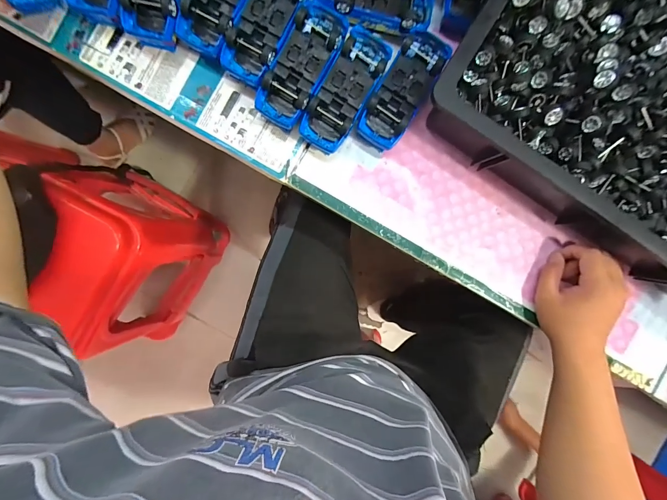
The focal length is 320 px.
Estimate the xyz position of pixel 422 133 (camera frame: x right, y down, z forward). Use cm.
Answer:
(11.0, -14.5, 40.2)

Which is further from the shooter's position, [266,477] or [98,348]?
[98,348]

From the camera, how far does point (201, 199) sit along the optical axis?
110.2cm

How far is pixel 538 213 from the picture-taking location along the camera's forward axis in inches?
16.29

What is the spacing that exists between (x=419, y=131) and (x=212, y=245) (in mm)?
782

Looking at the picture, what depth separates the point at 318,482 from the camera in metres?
0.227

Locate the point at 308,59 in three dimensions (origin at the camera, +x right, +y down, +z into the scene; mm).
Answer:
(-28, -208, 354)

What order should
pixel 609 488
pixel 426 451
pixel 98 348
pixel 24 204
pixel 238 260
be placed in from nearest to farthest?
pixel 426 451 → pixel 609 488 → pixel 24 204 → pixel 98 348 → pixel 238 260

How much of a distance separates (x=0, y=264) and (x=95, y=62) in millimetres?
242

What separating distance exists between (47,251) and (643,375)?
91.2 centimetres

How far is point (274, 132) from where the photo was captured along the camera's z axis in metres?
0.385

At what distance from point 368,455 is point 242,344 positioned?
0.294 m

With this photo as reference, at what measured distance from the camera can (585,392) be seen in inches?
14.01

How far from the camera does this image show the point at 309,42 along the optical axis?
1.162 ft

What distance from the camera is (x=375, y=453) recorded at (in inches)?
11.73

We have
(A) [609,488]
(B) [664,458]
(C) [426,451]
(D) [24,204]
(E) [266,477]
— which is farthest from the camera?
(B) [664,458]

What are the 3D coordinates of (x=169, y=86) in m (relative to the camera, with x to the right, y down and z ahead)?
(-0.192, -0.191, 0.378)

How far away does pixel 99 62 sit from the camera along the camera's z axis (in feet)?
1.216

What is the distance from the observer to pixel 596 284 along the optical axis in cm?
36.0

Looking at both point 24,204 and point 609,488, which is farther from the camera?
point 24,204

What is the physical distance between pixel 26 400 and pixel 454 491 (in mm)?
331

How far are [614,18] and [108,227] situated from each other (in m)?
0.761

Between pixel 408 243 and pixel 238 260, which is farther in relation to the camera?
pixel 238 260
